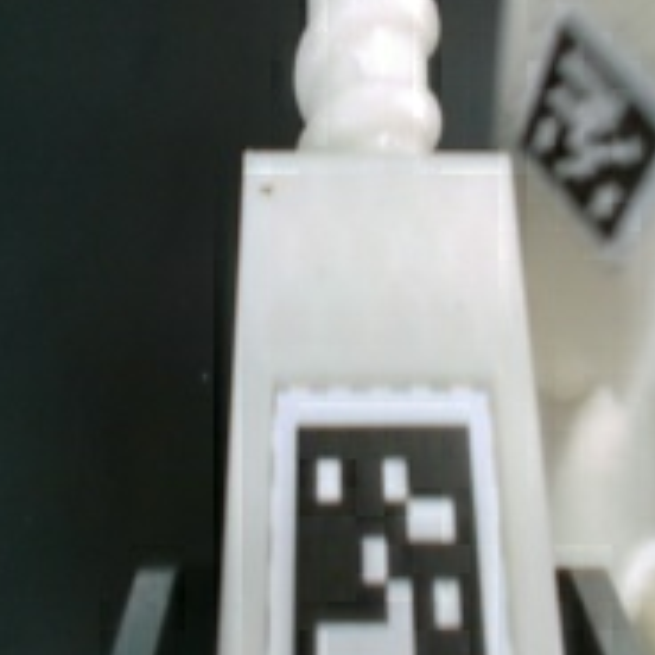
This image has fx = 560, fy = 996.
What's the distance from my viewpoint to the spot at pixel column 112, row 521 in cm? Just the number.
13.9
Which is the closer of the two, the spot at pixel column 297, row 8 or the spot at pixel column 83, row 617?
spot at pixel column 83, row 617
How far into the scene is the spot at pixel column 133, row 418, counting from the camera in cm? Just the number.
14.5
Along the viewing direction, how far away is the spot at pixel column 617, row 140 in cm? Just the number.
9.6
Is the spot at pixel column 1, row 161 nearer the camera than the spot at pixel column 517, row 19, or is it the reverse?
spot at pixel column 517, row 19
